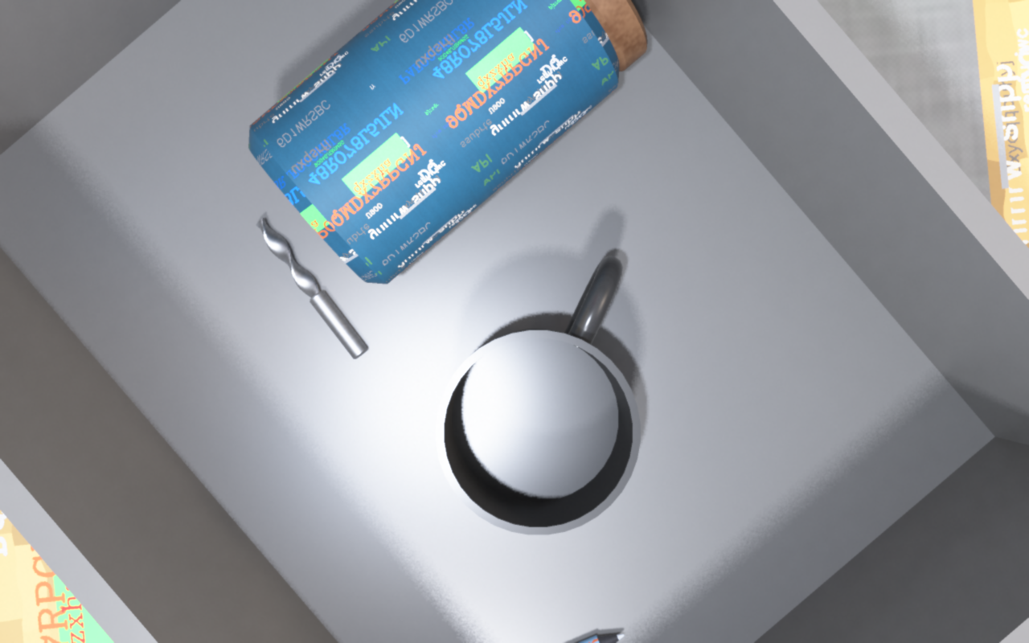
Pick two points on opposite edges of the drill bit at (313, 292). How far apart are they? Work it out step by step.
Actual size ≈ 7.3 cm
Opposite edges: (259, 221), (361, 355)
Size in the image = √((361 − 259)² + (355 − 221)²) = 168 px
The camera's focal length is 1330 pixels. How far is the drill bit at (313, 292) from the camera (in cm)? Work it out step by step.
Distance = focal length × actual size / size in the image = 1330 × 7.3 / 168 = 57.8 cm
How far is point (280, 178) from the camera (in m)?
0.50
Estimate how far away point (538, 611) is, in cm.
58.7
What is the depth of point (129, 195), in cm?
58.7
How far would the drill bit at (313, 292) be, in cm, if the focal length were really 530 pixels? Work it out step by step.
Distance = focal length × actual size / size in the image = 530 × 7.3 / 168 = 23.0 cm
